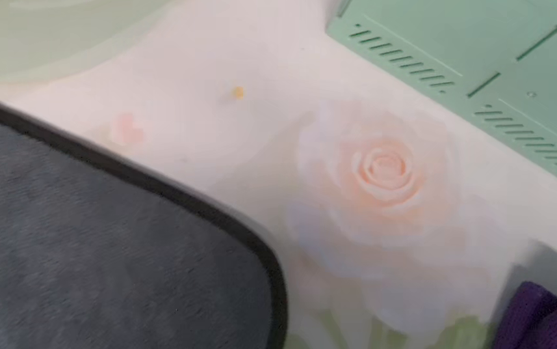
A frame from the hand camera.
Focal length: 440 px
Input: What's the 3D distance the spot at (475, 287) to the spot at (148, 174)?
(A) 17.6 cm (B) 5.8 cm (C) 10.1 cm (D) 3.4 cm
Output: (A) 17.6 cm
Input: The spot at (428, 203) to the spot at (472, 86), how far?
(A) 6.1 cm (B) 3.4 cm
Output: (A) 6.1 cm
Input: Camera distance of the spot at (475, 287)?
(A) 14.4 cm (B) 23.8 cm
Output: (B) 23.8 cm
Input: What distance separates the spot at (28, 159) from the camera?
(A) 20.0 cm (B) 89.6 cm (C) 42.3 cm
Output: (A) 20.0 cm
Input: I want to know how far the spot at (28, 159) is from the spot at (43, 19).
(A) 13.0 cm (B) 7.3 cm (C) 4.1 cm
Output: (B) 7.3 cm
Input: Give the depth of the spot at (148, 174) relative to the camera.
(A) 21.1 cm (B) 14.6 cm
Output: (A) 21.1 cm
Input: I'd like the distance from the camera to the spot at (472, 86).
(A) 12.8 cm (B) 23.9 cm
Output: (B) 23.9 cm
Input: Say whether the spot at (428, 203) is located less than 14 cm from the camera that shot this.
(A) Yes (B) No
Output: (B) No
